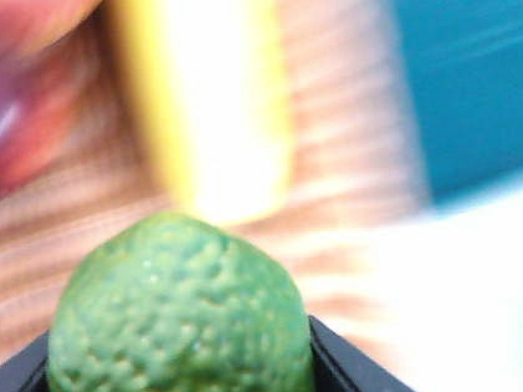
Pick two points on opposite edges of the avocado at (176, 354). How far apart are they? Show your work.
True span ≈ 4.6 cm
Endpoints: (49, 354), (312, 354)
Apparent span = 312 − 49 = 263 px
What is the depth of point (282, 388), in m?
0.091
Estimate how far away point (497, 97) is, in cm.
30.1
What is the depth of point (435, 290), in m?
0.292
